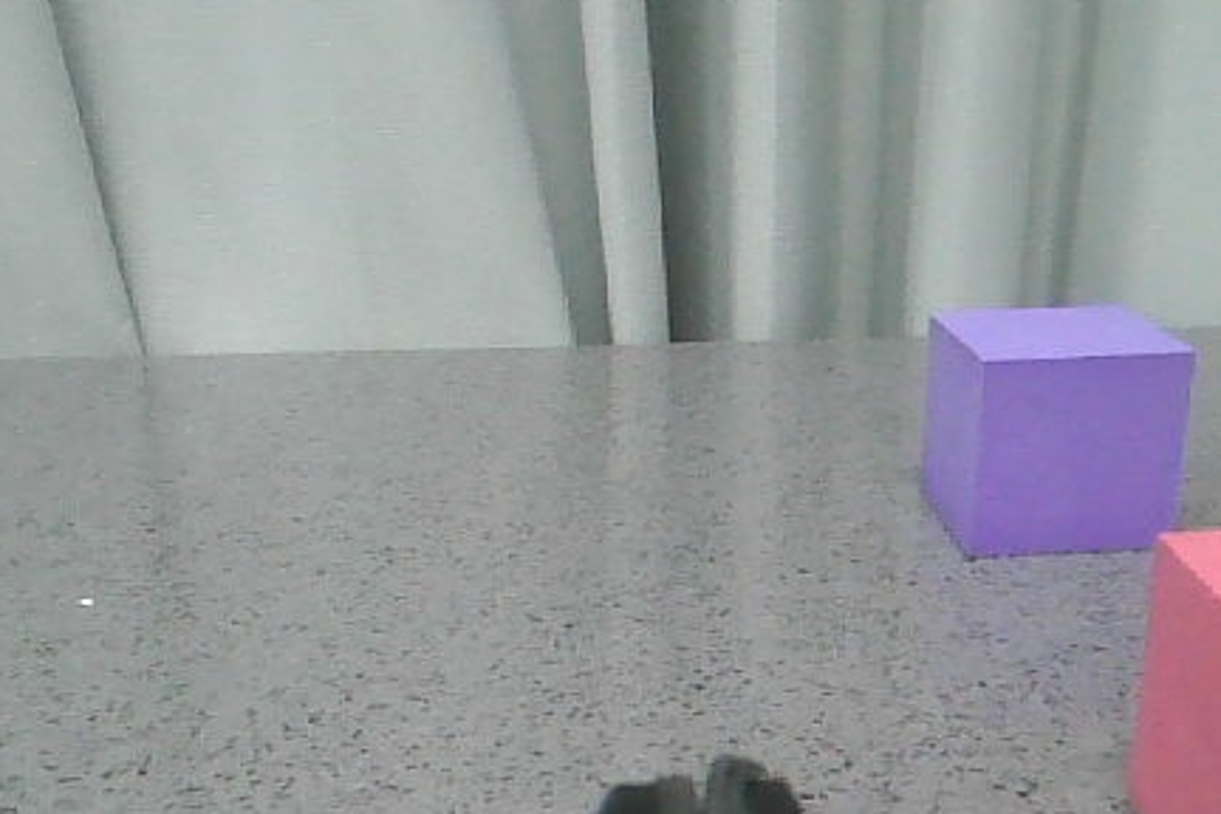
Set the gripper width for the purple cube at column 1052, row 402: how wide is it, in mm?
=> 79mm or so.
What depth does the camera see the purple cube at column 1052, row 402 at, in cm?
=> Somewhere near 38.6cm.
